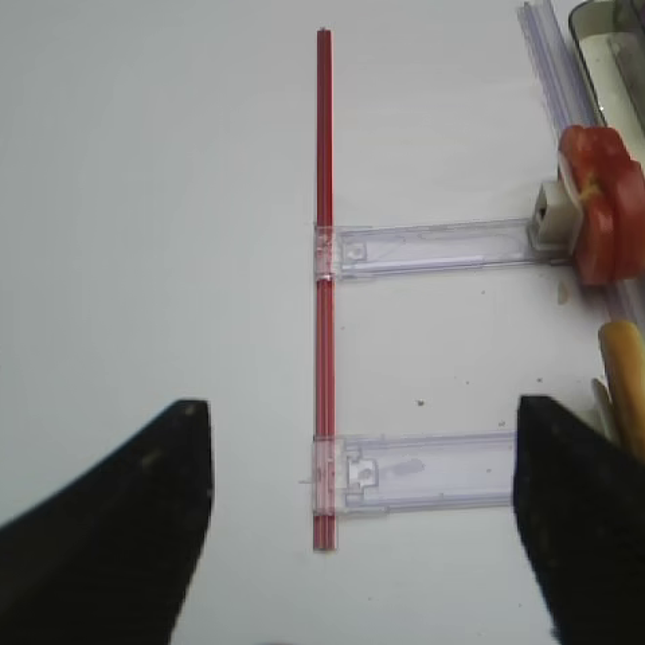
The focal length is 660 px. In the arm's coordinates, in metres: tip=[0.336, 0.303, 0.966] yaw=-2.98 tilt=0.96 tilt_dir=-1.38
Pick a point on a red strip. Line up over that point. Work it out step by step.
Red strip: at (320, 268)
Where the gripper would land: (376, 613)
Offset right in the image ≈ -0.031 m
Offset up in the image ≈ 0.191 m
Image right, in the arm's axes = (cos(yaw), sin(yaw)) = (cos(-2.98), sin(-2.98)) = (-0.987, -0.161)
Image up, in the arm's axes = (-sin(yaw), cos(yaw)) = (0.161, -0.987)
Move = offset right * image right + offset up * image up = -0.031 * (-0.987, -0.161) + 0.191 * (0.161, -0.987) = (0.061, -0.184) m
Goal = tip + move = (0.336, 0.303) + (0.061, -0.184) = (0.397, 0.119) m
Distance to move = sqrt(0.061^2 + (-0.184)^2) = 0.194 m
Lined up to begin with (within 0.02 m)? 0.194 >= 0.02, so no
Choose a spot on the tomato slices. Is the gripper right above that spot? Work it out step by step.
Tomato slices: at (606, 203)
Where the gripper would land: (376, 613)
Offset right in the image ≈ 0.122 m
Offset up in the image ≈ 0.180 m
Image right, in the arm's axes = (cos(yaw), sin(yaw)) = (cos(-2.98), sin(-2.98)) = (-0.987, -0.161)
Image up, in the arm's axes = (-sin(yaw), cos(yaw)) = (0.161, -0.987)
Move = offset right * image right + offset up * image up = 0.122 * (-0.987, -0.161) + 0.180 * (0.161, -0.987) = (-0.091, -0.197) m
Goal = tip + move = (0.336, 0.303) + (-0.091, -0.197) = (0.245, 0.106) m
Distance to move = sqrt((-0.091)^2 + (-0.197)^2) = 0.217 m
Lined up (within 0.02 m)? 0.217 >= 0.02, so no
